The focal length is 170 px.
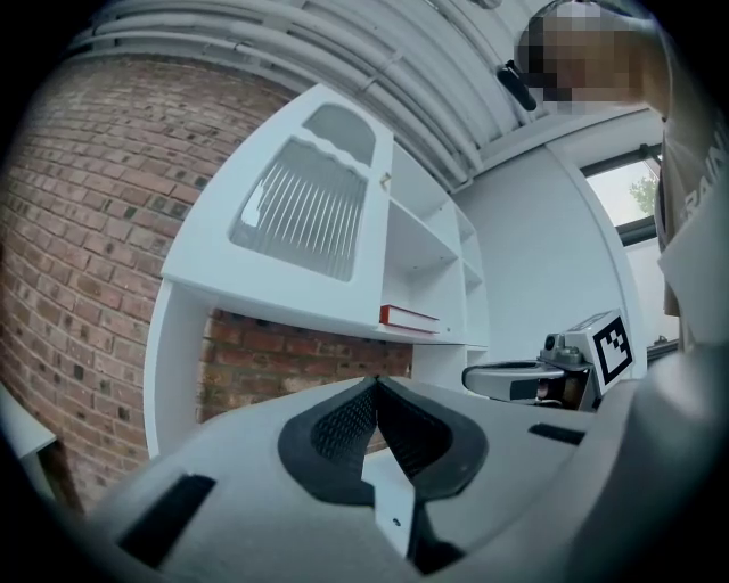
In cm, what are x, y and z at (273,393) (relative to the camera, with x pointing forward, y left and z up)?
(40.9, 26.8, -29.0)

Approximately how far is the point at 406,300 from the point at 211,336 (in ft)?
2.243

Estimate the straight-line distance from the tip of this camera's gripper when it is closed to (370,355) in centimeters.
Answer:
56.2

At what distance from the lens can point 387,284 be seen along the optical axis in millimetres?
672

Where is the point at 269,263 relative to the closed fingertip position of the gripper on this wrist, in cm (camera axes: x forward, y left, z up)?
(8.1, 12.9, 8.7)

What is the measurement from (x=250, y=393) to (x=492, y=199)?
5.943ft

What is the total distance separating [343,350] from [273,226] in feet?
1.539

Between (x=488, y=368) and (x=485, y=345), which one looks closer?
(x=488, y=368)

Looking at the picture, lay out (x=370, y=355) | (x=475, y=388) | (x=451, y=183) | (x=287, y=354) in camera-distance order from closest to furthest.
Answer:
(x=475, y=388) → (x=287, y=354) → (x=370, y=355) → (x=451, y=183)

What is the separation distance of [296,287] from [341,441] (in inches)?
7.00

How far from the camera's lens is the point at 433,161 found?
1070 mm

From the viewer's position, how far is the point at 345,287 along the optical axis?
0.251 meters

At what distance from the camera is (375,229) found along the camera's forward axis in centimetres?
31.2

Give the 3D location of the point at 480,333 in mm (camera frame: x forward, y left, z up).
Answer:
(705, -516, -194)

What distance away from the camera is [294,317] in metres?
0.253

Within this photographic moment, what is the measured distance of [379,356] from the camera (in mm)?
663

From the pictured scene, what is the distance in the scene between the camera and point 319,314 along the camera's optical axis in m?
0.220

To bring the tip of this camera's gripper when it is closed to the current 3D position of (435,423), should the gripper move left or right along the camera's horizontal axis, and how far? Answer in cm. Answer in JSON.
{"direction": "right", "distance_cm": 1.9}

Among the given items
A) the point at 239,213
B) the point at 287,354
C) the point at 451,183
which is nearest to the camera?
the point at 239,213

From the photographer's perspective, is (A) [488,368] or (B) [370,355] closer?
(A) [488,368]

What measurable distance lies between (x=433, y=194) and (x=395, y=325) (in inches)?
26.04

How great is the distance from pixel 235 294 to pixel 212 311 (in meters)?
0.325

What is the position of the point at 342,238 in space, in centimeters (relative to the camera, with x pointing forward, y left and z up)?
(27.1, 4.3, 8.6)

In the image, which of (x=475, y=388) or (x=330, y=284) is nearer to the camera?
(x=475, y=388)

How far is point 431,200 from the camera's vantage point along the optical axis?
71.6cm

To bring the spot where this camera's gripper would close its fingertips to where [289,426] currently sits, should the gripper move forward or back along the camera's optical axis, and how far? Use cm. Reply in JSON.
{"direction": "back", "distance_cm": 5.6}

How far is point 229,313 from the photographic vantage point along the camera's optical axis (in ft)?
1.250
